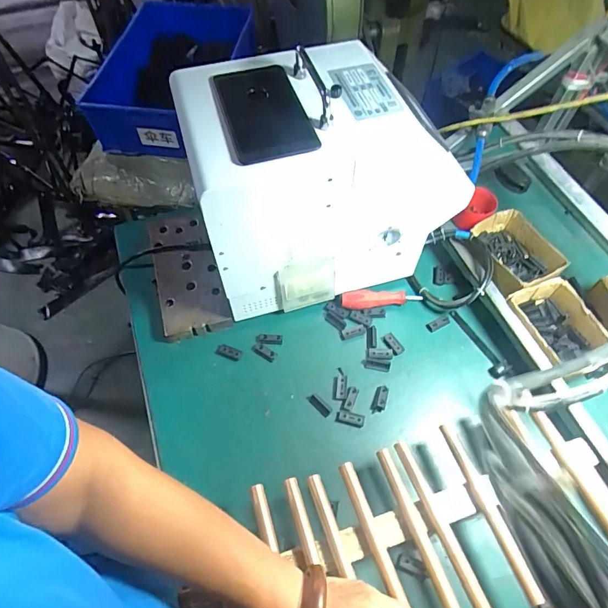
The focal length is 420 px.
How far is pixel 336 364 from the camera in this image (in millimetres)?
636

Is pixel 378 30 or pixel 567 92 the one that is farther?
pixel 378 30

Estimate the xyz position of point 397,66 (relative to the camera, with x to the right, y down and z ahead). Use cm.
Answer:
(24.4, -61.8, 110.8)

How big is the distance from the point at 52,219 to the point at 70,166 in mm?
354

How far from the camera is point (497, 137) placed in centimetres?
68.9

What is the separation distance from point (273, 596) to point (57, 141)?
235.5cm

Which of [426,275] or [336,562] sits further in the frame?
[426,275]

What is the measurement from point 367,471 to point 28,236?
1.955m

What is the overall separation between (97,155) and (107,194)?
0.414 feet

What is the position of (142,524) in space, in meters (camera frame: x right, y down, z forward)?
(-0.128, 0.176, 0.338)

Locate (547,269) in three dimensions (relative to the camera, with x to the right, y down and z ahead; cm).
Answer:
(39.9, -5.6, 69.5)

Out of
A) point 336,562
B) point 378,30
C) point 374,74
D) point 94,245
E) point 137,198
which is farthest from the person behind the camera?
point 94,245

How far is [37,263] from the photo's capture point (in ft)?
6.104

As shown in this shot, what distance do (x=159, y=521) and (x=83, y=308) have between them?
156.4 centimetres

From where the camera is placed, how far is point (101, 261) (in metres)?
1.768

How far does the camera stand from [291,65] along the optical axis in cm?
55.5

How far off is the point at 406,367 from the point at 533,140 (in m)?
0.396

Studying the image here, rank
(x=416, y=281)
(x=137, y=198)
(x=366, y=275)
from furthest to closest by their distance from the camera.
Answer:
(x=137, y=198) > (x=416, y=281) > (x=366, y=275)

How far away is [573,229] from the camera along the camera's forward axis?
0.761 m

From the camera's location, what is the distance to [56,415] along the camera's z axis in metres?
0.295

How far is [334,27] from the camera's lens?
884mm

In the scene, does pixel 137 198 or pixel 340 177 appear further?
pixel 137 198

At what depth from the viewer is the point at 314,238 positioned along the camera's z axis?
54.4 centimetres
